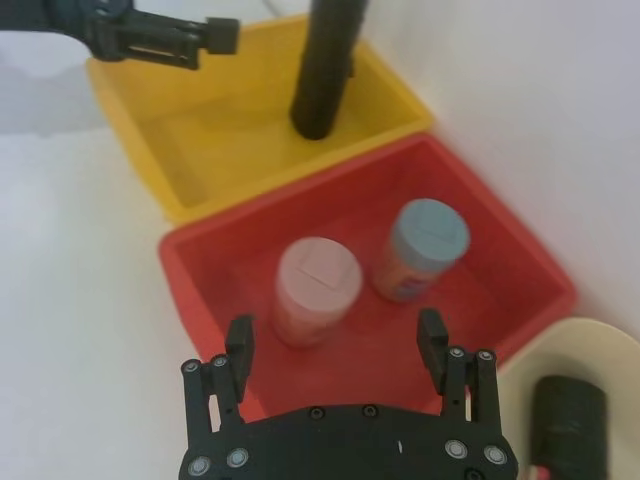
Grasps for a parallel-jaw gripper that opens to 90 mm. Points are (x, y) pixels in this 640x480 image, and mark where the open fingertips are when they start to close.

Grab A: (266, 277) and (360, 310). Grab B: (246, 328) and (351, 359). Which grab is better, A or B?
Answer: A

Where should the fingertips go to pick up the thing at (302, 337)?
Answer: [[262, 274], [364, 313]]

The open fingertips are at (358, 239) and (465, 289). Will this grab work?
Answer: Yes

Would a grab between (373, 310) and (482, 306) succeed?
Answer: No

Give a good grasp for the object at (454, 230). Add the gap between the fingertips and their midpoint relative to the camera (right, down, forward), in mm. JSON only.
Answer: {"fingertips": [[378, 219], [456, 280]], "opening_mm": 72, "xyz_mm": [70, 7, 290]}

